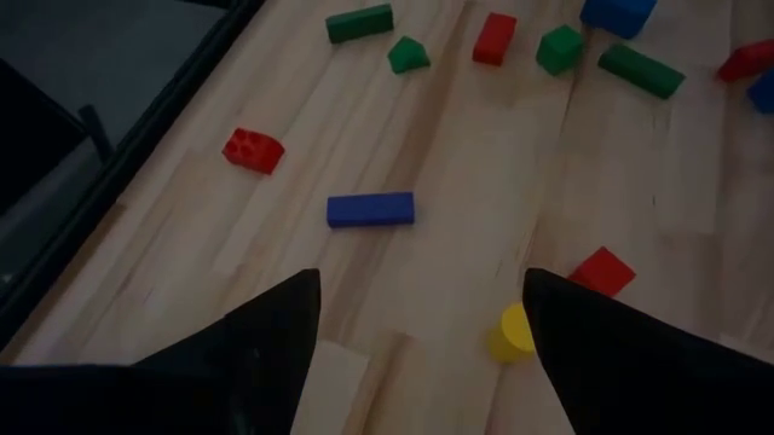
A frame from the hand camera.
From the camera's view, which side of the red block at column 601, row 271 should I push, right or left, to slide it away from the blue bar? Left.
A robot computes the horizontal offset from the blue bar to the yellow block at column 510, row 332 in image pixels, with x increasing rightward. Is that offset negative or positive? Positive.
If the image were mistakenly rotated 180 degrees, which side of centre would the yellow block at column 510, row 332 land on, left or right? Left.
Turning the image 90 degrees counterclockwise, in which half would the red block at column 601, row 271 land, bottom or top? Top.
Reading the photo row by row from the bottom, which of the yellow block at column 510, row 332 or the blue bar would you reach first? The yellow block.
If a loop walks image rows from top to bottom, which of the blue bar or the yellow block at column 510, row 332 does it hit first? The blue bar.
